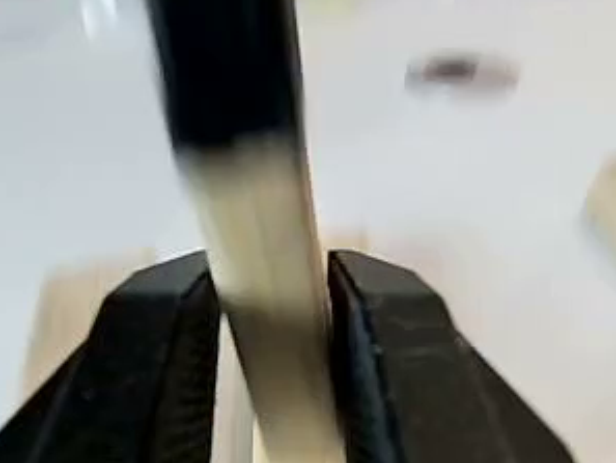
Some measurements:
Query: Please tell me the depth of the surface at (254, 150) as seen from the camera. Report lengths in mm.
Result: 66 mm.
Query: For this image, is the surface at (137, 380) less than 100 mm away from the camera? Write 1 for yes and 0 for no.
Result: 1
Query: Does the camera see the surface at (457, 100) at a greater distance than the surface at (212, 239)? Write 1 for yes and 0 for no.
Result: 1
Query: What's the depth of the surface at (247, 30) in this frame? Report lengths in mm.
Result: 61 mm.
